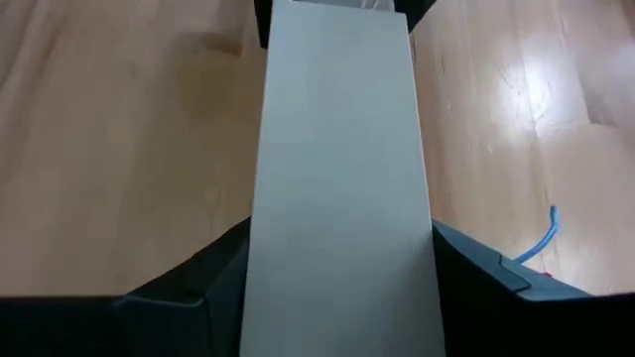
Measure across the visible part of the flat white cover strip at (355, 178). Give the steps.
Physical size ≈ 4.7 cm
Edges: (255, 178), (426, 178)
Apparent size = 426 − 255 = 171 px
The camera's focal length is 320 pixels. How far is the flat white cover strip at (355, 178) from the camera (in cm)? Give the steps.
Distance = focal length × physical size / apparent size = 320 × 4.7 / 171 = 8.8 cm
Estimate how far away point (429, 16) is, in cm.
20.0
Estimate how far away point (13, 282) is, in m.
0.115
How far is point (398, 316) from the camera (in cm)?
7.4
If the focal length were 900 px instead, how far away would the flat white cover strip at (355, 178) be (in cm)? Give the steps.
Distance = focal length × physical size / apparent size = 900 × 4.7 / 171 = 24.7 cm
